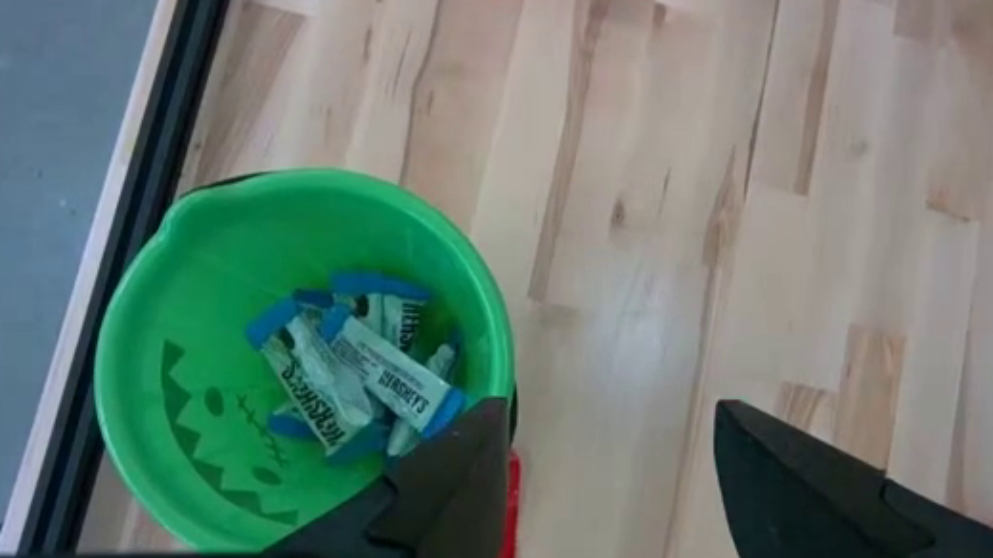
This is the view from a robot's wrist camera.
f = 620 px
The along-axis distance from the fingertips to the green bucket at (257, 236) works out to 18.5 centimetres.
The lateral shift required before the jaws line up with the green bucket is 15.1 centimetres left.
